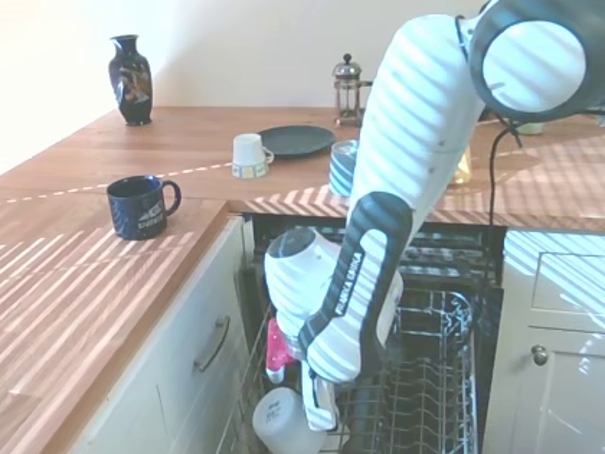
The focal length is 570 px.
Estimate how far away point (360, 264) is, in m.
0.622
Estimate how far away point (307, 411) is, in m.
0.761
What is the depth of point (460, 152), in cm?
60.3
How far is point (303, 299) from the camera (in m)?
0.741
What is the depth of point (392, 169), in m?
0.598
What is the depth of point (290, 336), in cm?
78.0
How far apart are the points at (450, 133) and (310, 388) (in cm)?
37.8
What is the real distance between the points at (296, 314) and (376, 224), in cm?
21.6
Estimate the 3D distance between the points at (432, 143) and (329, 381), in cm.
39.4
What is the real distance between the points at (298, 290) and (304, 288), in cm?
0.8
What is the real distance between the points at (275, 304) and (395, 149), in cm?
28.8
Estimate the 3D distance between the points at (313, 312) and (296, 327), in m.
0.036
